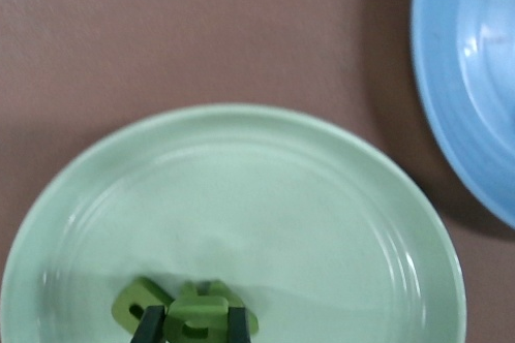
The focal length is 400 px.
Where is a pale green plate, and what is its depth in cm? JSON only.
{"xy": [264, 199], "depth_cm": 17.9}
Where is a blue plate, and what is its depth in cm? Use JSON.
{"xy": [480, 0], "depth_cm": 15.9}
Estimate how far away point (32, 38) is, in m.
0.170
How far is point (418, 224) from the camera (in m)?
0.164
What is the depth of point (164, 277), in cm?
18.9
